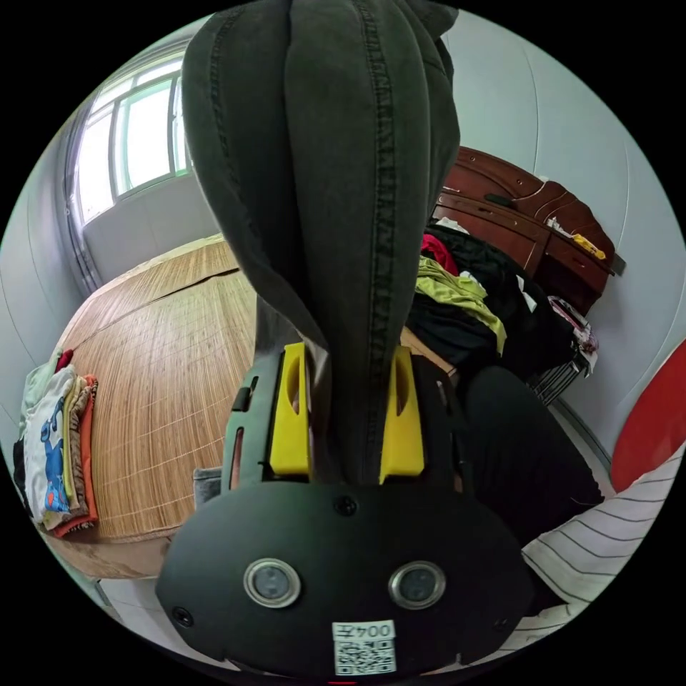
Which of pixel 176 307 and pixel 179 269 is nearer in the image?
pixel 176 307

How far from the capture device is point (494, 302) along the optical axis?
518 millimetres

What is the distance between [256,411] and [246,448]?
1.6 cm

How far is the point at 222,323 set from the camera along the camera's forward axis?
0.490m

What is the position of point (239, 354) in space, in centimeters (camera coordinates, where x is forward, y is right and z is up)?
(41.4, -23.4, -1.2)

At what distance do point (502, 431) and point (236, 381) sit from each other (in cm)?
50.4

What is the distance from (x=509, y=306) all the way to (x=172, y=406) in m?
0.919

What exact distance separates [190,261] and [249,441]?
4.232 ft

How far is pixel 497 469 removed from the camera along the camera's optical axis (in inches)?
9.27

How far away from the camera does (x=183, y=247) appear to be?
1123mm

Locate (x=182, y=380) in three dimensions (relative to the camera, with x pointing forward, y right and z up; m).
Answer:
(0.354, -0.355, -0.069)

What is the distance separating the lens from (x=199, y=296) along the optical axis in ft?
1.979

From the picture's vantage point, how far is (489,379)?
1.196 feet

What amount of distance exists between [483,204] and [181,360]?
146.8 cm

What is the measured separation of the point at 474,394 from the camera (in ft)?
1.194

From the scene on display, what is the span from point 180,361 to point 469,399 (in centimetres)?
66.6

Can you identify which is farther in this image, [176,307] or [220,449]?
[176,307]

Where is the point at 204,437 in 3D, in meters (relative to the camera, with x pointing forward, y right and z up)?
(0.274, -0.240, -0.152)

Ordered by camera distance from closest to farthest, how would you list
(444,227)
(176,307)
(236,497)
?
1. (236,497)
2. (176,307)
3. (444,227)

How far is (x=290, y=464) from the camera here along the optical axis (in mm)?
60

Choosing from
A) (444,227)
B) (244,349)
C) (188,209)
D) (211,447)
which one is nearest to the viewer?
(211,447)

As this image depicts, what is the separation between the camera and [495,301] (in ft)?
1.704

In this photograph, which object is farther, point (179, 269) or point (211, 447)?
point (179, 269)
